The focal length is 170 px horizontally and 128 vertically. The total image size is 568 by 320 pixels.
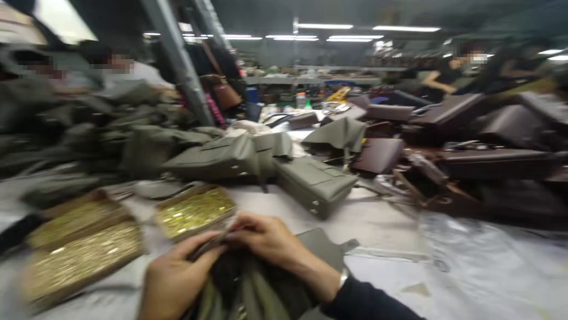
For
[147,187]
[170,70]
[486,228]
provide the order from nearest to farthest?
[486,228] < [147,187] < [170,70]

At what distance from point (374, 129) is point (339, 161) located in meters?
0.28

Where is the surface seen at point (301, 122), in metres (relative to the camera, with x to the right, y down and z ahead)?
(0.111, -0.303, 1.019)

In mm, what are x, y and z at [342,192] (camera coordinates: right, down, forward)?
(161, 117, 457)

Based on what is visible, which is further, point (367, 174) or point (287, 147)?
point (367, 174)

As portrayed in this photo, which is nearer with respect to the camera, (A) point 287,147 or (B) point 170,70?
(A) point 287,147

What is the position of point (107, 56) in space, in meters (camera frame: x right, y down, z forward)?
(-1.493, -1.166, 1.524)

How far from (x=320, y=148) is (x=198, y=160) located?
19.37 inches

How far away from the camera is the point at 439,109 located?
1.964 ft

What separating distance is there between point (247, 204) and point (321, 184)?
9.54 inches

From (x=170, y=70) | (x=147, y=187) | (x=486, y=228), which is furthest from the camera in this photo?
(x=170, y=70)

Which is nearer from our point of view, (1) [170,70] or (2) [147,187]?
(2) [147,187]

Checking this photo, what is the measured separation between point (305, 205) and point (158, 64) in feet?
2.94

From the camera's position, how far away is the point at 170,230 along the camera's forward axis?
18.26 inches

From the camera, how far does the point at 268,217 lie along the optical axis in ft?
0.96

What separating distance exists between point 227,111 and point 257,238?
78.7cm

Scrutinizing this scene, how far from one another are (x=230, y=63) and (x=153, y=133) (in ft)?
1.70

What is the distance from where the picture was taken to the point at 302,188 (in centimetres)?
45.7

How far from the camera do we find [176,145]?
2.070 feet

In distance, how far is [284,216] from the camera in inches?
18.81

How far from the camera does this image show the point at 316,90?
6.938ft

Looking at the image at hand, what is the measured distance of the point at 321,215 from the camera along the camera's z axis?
447 mm

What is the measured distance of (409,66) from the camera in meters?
1.90
